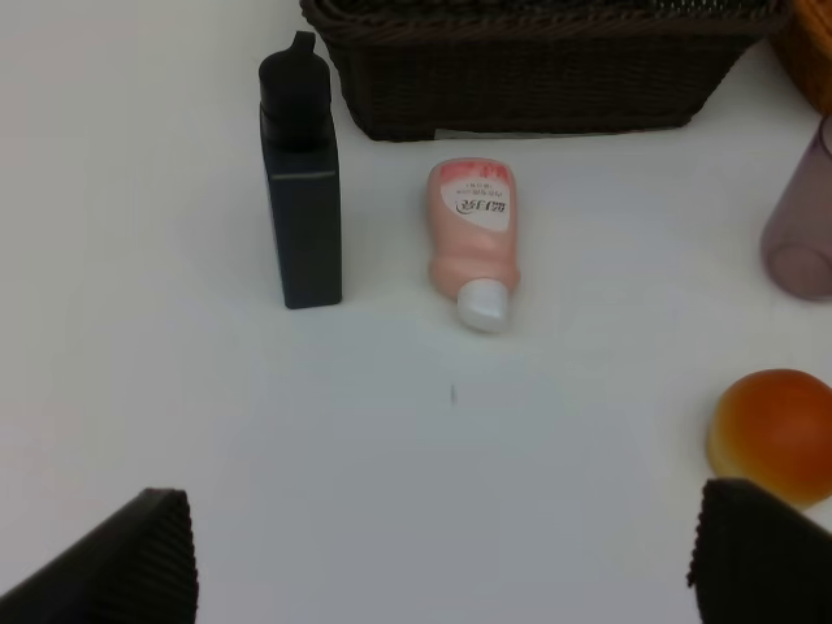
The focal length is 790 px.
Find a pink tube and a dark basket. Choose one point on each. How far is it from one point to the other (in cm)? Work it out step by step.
Pink tube: at (471, 234), depth ≈ 44.7 cm
Dark basket: at (521, 78), depth ≈ 49.1 cm
Gap in the image plane ≈ 10.7 cm
Depth gap = 49.1 - 44.7 = 4.4 cm
Distance = sqrt(gap in the image plane^2 + depth gap^2) = sqrt(10.7^2 + 4.4^2) = 11.6 cm
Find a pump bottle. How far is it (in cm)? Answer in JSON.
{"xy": [302, 194], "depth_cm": 37.5}
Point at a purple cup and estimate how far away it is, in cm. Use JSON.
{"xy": [798, 220], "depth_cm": 45.2}
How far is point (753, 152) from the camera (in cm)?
54.9
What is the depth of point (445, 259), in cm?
44.3
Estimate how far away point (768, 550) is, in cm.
9.9
